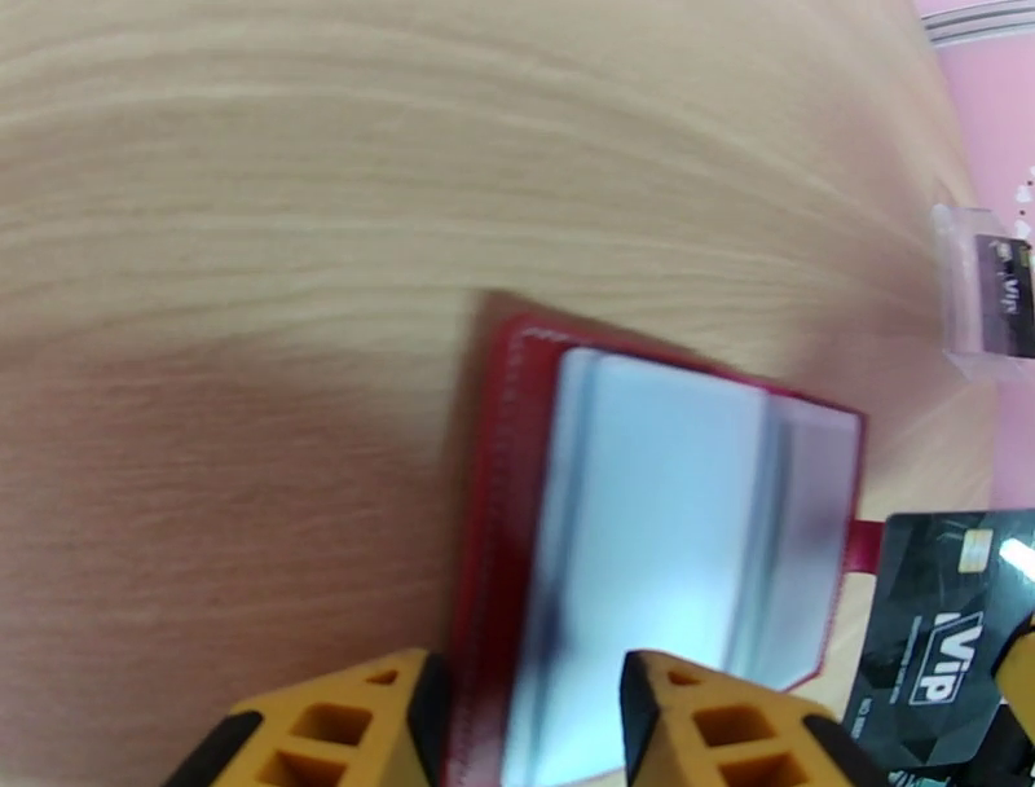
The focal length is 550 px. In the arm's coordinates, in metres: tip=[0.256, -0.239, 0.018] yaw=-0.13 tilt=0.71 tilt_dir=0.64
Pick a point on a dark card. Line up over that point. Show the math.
Dark card: at (938, 647)
Going straight down, the gripper lands at: (516, 658)
Error right in the image ≈ 0.107 m
Error up in the image ≈ -0.020 m (measured parallel to the ground, though from here the point appears above the landing spot)
Image right, in the arm's axes = (cos(yaw), sin(yaw)) = (cos(-0.13), sin(-0.13)) = (0.992, -0.130)
Image up, in the arm's axes = (-sin(yaw), cos(yaw)) = (0.130, 0.992)
Move = error right × image right + error up × image up = 0.107 × (0.992, -0.130) + (-0.020) × (0.130, 0.992) = (0.104, -0.034) m
Target = tip + move = (0.256, -0.239) + (0.104, -0.034) = (0.360, -0.273) m
Length of the move = √(0.104² + (-0.034)²) = 0.109 m
Already lined up (within 0.02 m)? 0.109 ≥ 0.02, so no
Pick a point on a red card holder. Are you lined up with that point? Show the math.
Red card holder: at (498, 544)
Going straight down, the gripper lands at: (516, 658)
Error right in the image ≈ -0.003 m
Error up in the image ≈ 0.024 m
Image right, in the arm's axes = (cos(yaw), sin(yaw)) = (cos(-0.13), sin(-0.13)) = (0.992, -0.130)
Image up, in the arm's axes = (-sin(yaw), cos(yaw)) = (0.130, 0.992)
Move = error right × image right + error up × image up = -0.003 × (0.992, -0.130) + 0.024 × (0.130, 0.992) = (0.000, 0.024) m
Target = tip + move = (0.256, -0.239) + (0.000, 0.024) = (0.256, -0.215) m
Length of the move = √(0.000² + 0.024²) = 0.024 m
Lined up (within 0.02 m)? 0.024 ≥ 0.02, so no
